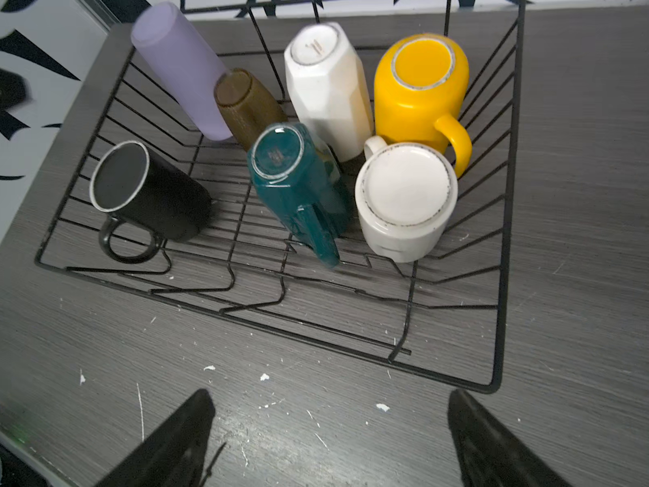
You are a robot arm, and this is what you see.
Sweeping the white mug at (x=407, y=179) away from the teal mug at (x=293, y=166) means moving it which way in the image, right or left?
right
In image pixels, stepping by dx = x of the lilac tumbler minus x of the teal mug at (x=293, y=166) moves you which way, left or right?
left
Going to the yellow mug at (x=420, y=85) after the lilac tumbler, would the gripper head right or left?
right
